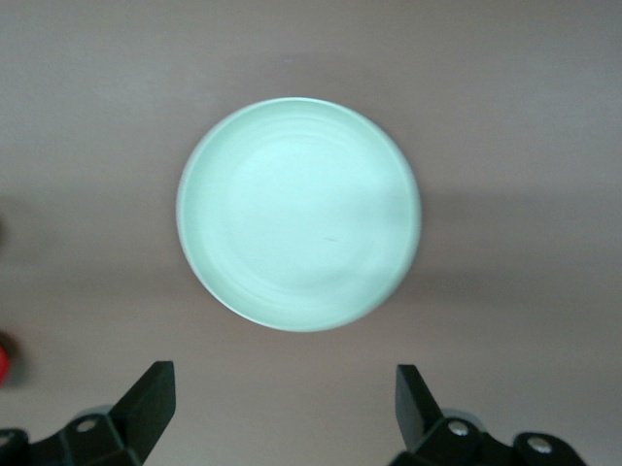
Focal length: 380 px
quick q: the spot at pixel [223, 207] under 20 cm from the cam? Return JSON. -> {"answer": false}
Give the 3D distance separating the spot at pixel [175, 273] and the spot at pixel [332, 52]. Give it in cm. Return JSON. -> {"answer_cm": 27.6}
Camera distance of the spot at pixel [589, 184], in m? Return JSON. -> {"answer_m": 0.366}
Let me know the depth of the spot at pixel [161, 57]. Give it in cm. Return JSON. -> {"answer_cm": 35.4}
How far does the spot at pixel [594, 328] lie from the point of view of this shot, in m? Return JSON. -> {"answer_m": 0.402}
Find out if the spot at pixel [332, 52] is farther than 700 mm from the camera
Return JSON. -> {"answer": false}
